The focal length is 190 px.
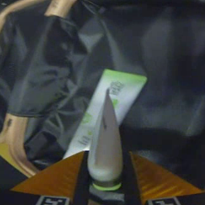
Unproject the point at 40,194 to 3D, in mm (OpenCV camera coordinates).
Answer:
(-34, 57, 85)

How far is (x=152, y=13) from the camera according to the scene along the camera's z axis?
0.780 ft

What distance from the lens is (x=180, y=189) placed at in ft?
0.291

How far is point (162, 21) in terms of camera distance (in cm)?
23.1

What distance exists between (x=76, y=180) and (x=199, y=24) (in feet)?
0.786

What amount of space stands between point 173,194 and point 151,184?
17mm

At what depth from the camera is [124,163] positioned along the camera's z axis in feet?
0.421

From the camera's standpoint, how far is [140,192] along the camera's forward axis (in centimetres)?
8.9

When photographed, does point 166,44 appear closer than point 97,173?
No

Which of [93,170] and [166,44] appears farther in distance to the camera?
[166,44]

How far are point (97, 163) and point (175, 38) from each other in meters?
0.202

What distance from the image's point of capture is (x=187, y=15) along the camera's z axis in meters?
0.206

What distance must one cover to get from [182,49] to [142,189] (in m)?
0.198

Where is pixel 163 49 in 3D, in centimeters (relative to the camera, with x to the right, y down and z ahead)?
(8.3, -8.0, 23.2)

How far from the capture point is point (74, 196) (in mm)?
84

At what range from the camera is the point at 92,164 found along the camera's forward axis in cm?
11.4

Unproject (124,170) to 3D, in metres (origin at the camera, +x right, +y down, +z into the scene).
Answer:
(0.015, 0.053, 0.120)

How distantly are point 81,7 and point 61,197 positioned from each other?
297 mm

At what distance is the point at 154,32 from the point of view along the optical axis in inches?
9.46

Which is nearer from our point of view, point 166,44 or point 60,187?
point 60,187

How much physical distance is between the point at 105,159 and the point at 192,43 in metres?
0.191
